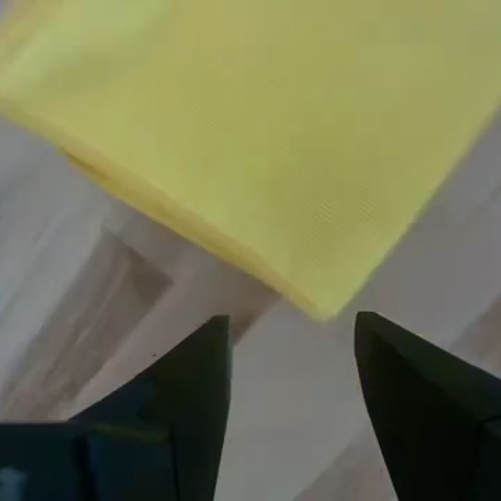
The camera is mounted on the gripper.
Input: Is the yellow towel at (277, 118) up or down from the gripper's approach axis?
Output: Up
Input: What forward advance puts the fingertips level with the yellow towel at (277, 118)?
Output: 4.3 in
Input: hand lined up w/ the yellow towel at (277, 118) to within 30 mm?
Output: No
